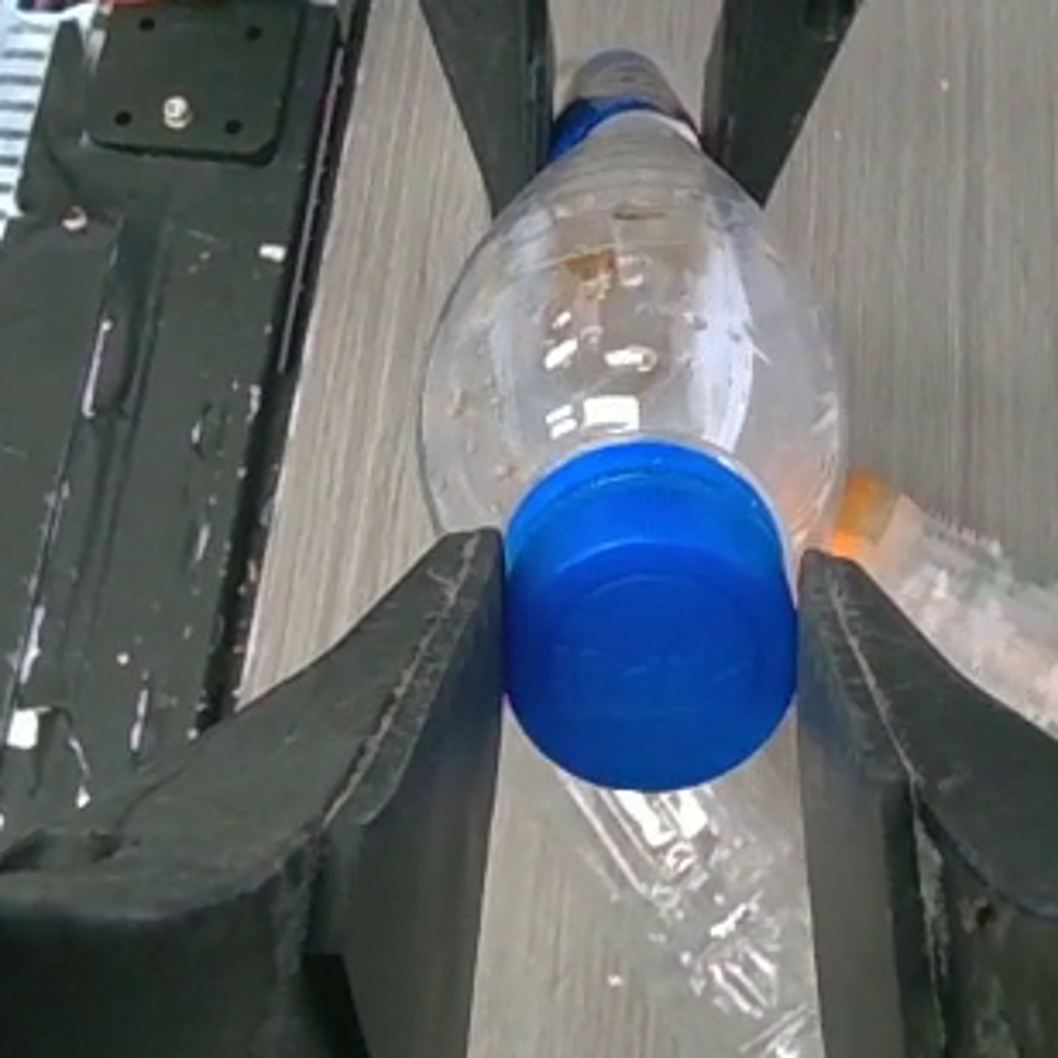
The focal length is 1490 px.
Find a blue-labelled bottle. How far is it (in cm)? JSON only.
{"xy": [633, 369], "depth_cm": 18.1}
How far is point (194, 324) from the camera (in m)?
0.513
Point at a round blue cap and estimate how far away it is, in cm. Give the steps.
Position in the image: (654, 637)
Edges: (650, 444), (650, 788)
Size in the image = 788 − 444 = 344 px
Actual size ≈ 3.4 cm
Depth = focal length × actual size / size in the image = 1490 × 3.4 / 344 = 14.7 cm
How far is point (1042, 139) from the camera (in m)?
0.541
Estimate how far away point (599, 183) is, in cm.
20.3
